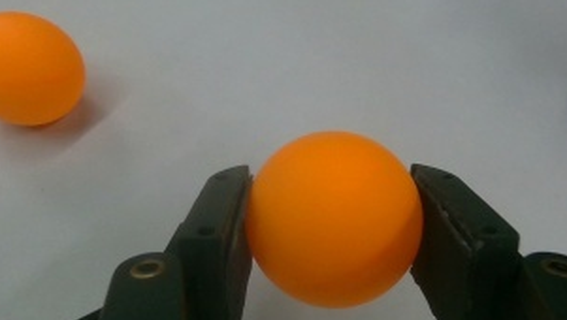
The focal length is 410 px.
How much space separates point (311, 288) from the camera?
0.241 ft

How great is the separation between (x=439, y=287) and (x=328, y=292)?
0.073ft

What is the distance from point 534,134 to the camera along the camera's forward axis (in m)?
0.21

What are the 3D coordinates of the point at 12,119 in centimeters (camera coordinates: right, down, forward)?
(-9.6, -1.4, 14.7)

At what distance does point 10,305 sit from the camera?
0.12 metres

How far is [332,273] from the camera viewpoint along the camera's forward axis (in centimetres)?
7.0

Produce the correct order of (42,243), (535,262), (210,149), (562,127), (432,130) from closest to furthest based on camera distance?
(535,262) → (42,243) → (210,149) → (432,130) → (562,127)

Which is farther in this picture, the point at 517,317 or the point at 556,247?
the point at 556,247

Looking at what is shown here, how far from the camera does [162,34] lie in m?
0.20

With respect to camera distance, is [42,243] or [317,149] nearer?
[317,149]

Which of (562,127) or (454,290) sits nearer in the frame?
(454,290)

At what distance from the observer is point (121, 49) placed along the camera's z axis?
0.627ft

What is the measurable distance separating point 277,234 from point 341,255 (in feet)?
0.04

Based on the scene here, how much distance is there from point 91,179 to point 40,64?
4.3 centimetres

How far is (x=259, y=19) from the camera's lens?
22.1 centimetres

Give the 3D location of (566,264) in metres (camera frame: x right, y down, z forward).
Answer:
(0.046, 0.017, 0.065)

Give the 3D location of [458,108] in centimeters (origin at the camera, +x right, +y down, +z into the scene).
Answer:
(9.1, -2.7, 21.2)

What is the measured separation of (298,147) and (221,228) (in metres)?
0.02

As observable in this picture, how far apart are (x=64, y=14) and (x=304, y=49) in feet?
0.38

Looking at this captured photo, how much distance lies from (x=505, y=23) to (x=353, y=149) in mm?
247

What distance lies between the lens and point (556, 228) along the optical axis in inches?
7.14

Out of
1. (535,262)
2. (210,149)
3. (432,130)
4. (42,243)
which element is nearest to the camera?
(535,262)

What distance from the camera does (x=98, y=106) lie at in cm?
17.2
